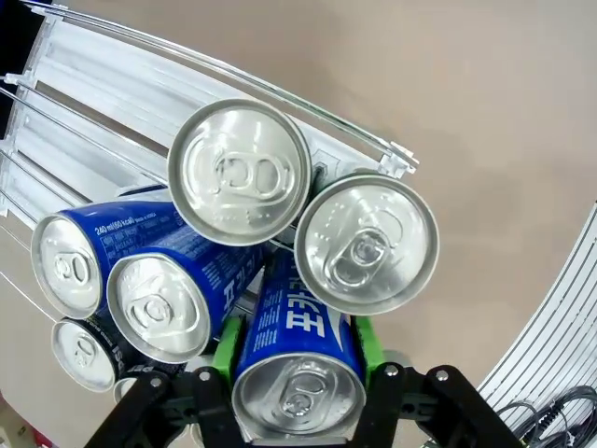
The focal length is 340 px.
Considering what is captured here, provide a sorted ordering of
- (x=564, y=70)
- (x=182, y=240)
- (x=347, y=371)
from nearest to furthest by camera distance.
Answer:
(x=347, y=371) < (x=182, y=240) < (x=564, y=70)

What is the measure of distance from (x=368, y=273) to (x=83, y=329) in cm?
15.9

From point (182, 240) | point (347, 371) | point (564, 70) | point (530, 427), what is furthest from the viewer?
point (530, 427)

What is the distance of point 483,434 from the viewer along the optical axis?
71mm

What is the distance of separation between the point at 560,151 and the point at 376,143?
0.17 metres

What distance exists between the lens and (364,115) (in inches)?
9.33

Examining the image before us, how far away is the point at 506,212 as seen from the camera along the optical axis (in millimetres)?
245

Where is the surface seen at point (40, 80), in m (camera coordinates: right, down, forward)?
(-0.261, -0.147, 0.241)

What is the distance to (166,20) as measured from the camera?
226 mm

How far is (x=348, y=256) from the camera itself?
4.61 inches

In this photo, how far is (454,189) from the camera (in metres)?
0.24

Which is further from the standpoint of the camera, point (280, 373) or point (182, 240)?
point (182, 240)

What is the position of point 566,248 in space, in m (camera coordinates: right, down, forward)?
(0.254, 0.021, 0.246)

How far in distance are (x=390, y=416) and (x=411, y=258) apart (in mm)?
57

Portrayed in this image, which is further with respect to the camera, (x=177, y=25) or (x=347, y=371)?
(x=177, y=25)

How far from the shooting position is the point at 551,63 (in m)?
0.21

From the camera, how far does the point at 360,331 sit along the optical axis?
0.423 feet

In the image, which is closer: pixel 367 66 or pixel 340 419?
pixel 340 419

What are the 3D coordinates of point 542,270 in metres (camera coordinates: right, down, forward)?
(0.227, 0.041, 0.254)

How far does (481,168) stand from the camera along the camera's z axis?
0.24 metres

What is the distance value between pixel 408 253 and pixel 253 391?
73 mm

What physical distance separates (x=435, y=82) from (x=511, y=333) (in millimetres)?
243

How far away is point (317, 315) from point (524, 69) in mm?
260
